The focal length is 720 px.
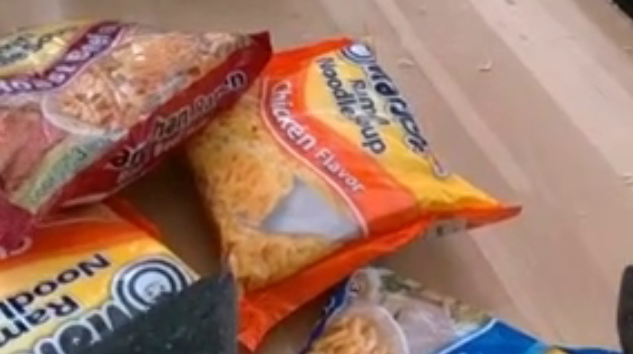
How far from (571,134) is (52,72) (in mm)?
250

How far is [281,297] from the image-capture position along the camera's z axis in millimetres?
253

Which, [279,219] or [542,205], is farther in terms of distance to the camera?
[542,205]

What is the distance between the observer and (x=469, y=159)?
35.1 centimetres

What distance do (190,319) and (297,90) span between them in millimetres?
218

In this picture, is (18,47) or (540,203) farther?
(540,203)

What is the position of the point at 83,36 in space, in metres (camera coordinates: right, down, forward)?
(-0.089, -0.054, 0.284)

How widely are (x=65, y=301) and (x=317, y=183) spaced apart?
96 millimetres

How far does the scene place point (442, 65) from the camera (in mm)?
400

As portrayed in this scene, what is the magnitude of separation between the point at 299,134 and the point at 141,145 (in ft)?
0.203

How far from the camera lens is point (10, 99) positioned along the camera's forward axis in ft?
0.814

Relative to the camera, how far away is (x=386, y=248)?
0.835 ft

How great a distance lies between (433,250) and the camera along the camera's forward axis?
12.07 inches

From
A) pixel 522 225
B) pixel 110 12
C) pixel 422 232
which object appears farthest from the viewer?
pixel 110 12

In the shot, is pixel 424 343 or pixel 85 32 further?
pixel 85 32

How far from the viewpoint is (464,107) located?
0.376 metres

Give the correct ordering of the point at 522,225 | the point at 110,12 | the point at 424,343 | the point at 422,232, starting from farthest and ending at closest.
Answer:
the point at 110,12 > the point at 522,225 > the point at 422,232 > the point at 424,343

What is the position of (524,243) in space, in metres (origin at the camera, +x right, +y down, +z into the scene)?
(0.093, 0.030, 0.315)

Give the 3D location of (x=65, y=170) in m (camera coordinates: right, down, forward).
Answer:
(-0.075, -0.002, 0.223)

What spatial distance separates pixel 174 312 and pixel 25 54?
21.8cm

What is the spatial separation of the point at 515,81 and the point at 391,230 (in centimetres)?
17.8

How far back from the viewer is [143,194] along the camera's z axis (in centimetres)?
31.0

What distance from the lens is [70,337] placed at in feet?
0.644
